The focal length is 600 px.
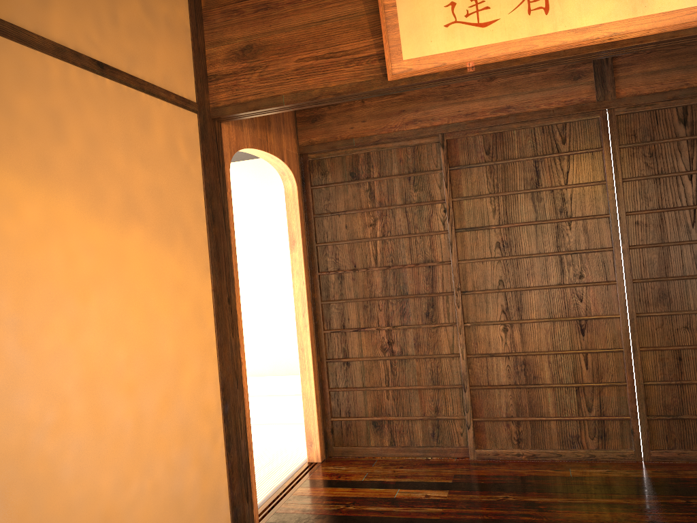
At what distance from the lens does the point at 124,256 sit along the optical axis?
7.16 ft

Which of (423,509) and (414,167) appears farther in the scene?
(414,167)

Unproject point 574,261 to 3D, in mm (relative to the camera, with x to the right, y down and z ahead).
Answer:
(1314, 104, 3515)

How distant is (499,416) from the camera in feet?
11.9

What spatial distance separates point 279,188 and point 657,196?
4.58 metres

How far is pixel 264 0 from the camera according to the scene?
280 cm

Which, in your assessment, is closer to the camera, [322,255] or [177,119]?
[177,119]

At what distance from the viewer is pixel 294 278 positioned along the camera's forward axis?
12.8 ft

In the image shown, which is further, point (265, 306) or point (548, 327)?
point (265, 306)

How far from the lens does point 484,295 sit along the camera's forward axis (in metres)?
3.66

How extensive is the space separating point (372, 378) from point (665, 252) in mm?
1889

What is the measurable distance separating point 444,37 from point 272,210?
4.88 metres

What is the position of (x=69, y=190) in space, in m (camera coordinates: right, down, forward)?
(-0.90, -0.17, 1.95)

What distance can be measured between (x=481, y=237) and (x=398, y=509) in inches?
63.4

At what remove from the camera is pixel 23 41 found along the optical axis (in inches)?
71.3

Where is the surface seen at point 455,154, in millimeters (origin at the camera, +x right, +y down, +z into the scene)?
(656, -552, 3713)

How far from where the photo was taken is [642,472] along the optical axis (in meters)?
3.24

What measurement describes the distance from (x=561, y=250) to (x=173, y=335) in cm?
227

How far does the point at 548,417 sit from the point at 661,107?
1872 millimetres

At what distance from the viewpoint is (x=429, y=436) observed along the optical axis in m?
3.80

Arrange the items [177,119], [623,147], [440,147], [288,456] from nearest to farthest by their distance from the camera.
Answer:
[177,119]
[623,147]
[440,147]
[288,456]

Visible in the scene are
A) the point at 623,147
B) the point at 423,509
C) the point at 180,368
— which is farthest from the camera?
the point at 623,147

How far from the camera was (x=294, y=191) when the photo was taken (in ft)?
12.8
